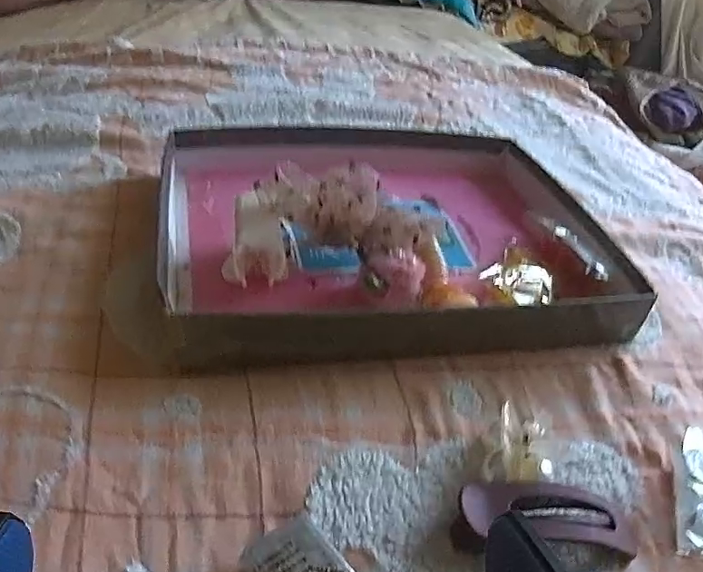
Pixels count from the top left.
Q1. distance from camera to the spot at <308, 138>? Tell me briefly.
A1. Estimated at 45.0 centimetres.

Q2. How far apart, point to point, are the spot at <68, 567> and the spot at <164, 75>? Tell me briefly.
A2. I'd say 55.2 centimetres.

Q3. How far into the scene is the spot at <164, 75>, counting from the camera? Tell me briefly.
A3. It's roughly 58.8 centimetres from the lens.

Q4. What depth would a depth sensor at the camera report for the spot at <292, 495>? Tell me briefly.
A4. I'd estimate 22.7 centimetres.

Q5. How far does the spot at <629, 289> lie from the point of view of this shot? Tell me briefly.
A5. 35.3 centimetres.

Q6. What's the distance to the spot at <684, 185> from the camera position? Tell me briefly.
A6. About 61.9 centimetres.

